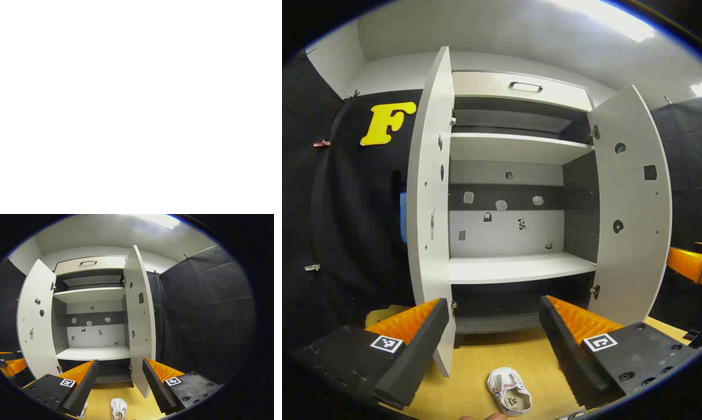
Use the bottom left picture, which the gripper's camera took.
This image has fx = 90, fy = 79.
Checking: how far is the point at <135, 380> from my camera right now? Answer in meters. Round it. Approximately 0.39 meters.
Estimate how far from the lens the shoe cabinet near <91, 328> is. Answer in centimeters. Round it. Approximately 68 centimeters.
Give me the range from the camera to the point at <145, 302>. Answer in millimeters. Approximately 286 millimeters.
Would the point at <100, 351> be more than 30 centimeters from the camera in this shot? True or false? True.
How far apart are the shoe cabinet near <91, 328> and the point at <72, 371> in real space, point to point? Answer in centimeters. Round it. Approximately 67 centimeters.
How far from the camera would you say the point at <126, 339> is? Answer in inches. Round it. Approximately 27 inches.
